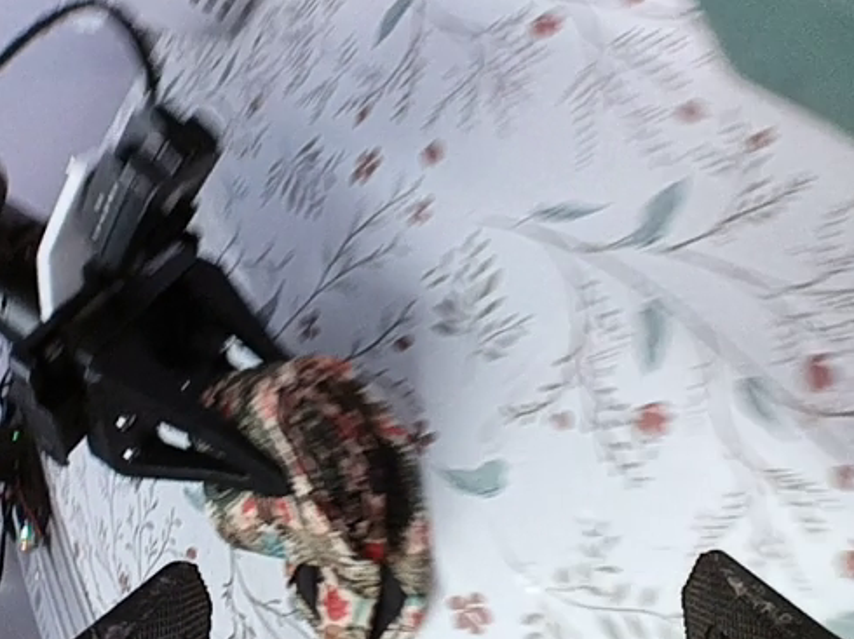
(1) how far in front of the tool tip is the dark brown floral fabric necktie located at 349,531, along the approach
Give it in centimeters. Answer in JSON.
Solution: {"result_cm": 8}
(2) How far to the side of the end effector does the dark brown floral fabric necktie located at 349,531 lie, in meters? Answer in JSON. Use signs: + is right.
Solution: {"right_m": -0.03}
